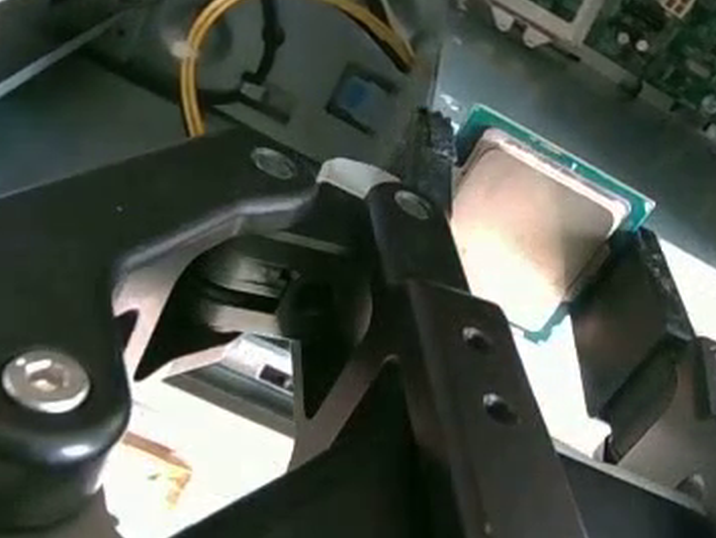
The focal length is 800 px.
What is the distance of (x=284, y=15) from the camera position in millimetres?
339

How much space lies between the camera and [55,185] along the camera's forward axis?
3.57 inches

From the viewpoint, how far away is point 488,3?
286mm

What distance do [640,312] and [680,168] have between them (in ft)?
0.540

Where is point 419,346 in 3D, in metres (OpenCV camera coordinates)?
(0.007, 0.008, 0.086)

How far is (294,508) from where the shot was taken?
0.230 ft

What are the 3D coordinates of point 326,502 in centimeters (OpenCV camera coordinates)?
(-0.3, 2.1, 7.2)

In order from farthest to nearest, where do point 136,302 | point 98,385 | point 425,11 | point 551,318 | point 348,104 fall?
1. point 348,104
2. point 425,11
3. point 551,318
4. point 136,302
5. point 98,385

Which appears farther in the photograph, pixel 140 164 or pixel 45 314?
pixel 140 164

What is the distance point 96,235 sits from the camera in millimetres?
86

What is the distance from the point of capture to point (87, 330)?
75 mm

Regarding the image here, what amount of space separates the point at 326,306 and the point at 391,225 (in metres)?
0.015

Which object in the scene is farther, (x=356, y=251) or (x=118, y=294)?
(x=356, y=251)

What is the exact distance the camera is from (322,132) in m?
0.364

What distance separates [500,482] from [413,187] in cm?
5.9

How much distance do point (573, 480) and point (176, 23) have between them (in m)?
0.308

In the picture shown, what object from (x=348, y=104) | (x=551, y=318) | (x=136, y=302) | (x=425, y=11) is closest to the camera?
(x=136, y=302)

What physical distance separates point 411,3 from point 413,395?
27.4cm

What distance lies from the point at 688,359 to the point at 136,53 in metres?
0.293

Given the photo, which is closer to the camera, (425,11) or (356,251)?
(356,251)

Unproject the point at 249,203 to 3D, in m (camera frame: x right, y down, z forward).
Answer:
(-0.013, -0.008, 0.101)

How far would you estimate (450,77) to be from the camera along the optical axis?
0.222 metres

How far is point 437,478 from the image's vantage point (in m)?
0.074
